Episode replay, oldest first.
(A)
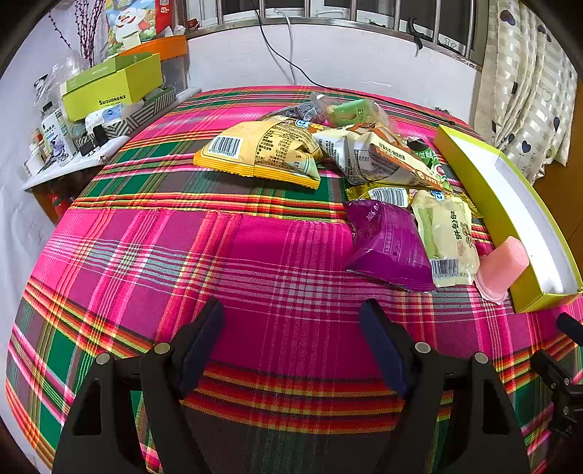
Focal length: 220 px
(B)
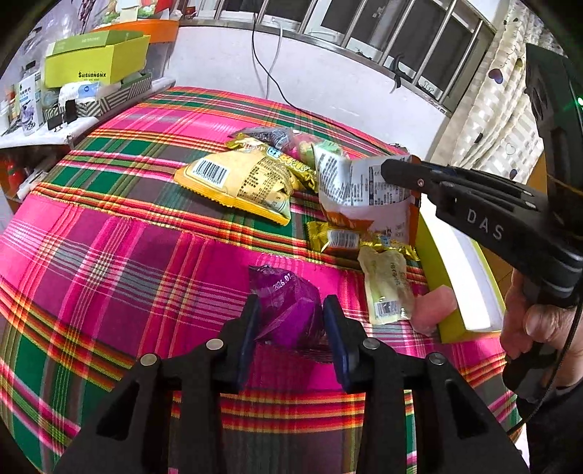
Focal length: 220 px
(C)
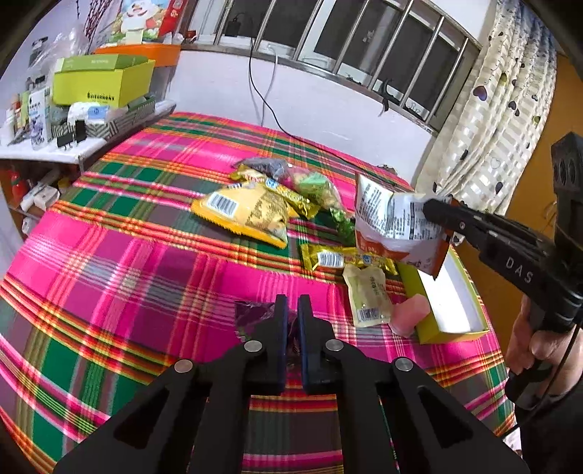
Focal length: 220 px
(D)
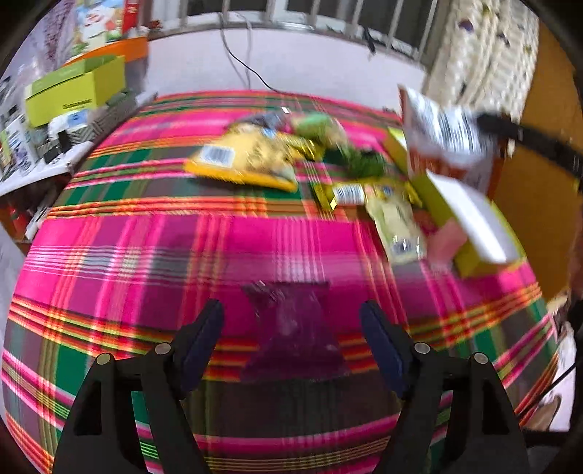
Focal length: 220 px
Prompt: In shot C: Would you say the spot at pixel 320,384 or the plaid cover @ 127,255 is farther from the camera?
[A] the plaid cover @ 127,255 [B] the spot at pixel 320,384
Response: A

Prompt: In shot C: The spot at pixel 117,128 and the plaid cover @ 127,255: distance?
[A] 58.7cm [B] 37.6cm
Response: B

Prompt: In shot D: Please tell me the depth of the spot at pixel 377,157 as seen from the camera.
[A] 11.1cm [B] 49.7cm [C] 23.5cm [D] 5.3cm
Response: C

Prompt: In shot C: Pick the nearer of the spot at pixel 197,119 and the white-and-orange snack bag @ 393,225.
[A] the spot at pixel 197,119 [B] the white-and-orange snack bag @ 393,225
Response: B

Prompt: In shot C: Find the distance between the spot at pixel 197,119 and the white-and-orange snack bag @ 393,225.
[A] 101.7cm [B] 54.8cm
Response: B

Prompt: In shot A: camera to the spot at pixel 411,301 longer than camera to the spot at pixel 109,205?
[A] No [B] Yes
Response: A

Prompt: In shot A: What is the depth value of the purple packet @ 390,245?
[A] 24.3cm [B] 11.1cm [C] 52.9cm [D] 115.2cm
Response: B

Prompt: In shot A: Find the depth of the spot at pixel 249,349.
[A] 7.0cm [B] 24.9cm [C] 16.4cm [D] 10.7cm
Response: D

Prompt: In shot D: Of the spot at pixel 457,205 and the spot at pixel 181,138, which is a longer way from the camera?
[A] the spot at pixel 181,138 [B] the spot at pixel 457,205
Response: A

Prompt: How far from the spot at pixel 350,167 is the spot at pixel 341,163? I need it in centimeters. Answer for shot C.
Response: 2.8cm

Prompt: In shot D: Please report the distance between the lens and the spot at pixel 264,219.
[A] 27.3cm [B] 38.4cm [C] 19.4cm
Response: C

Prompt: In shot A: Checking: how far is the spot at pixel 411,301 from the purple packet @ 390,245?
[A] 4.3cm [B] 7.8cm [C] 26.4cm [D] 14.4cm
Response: A

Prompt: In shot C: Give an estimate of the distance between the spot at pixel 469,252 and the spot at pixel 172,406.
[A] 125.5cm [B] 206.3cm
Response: A

